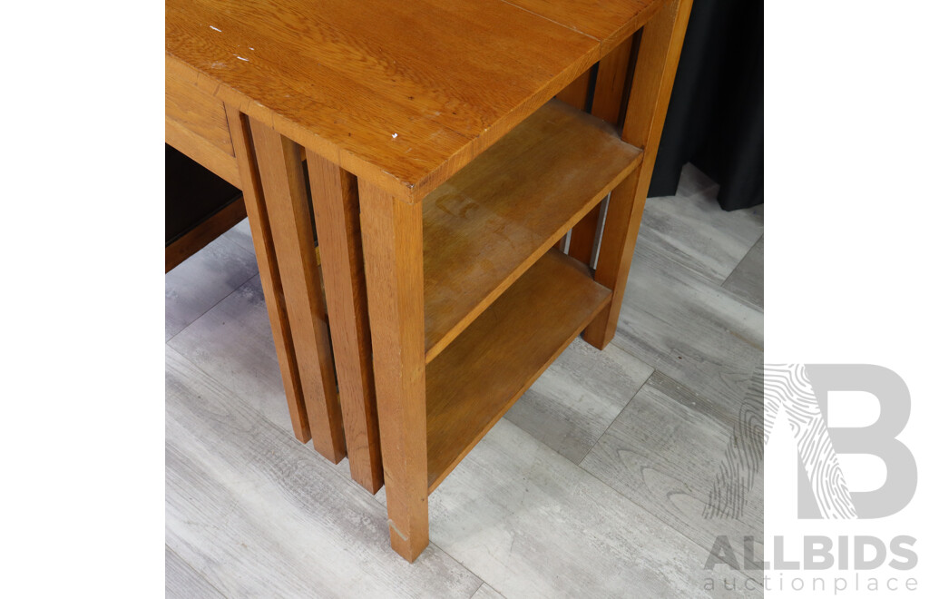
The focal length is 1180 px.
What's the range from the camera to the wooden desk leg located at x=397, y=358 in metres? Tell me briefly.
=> Roughly 1.85 meters from the viewpoint.
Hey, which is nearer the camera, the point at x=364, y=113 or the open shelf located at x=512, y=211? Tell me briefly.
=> the point at x=364, y=113
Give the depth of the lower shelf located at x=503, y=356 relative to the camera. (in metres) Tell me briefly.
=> Maybe 2.35 meters.
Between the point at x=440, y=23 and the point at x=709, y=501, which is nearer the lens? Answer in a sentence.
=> The point at x=440, y=23 is in front.
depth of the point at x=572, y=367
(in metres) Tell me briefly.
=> Estimated at 2.62 meters.
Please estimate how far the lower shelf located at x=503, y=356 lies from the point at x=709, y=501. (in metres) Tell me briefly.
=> About 0.51 meters apart.
